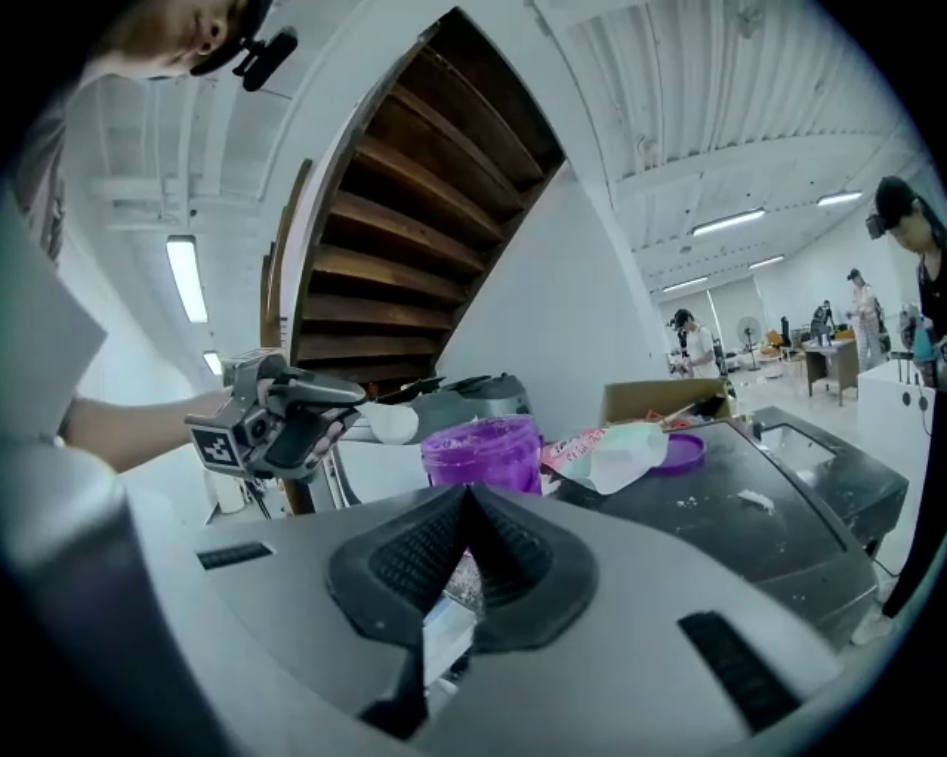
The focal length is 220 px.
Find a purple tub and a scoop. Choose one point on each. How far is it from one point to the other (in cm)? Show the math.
Purple tub: at (486, 450), depth ≈ 23.8 cm
Scoop: at (392, 425), depth ≈ 20.5 cm
Gap across the image ≈ 9.8 cm
Depth gap = 23.8 − 20.5 = 3.3 cm
Straight-line distance = √(gap across the image² + depth gap²) = √(9.8² + 3.3²) = 10.3 cm
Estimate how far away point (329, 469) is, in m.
0.608
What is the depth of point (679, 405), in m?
0.765
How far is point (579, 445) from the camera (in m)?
0.424
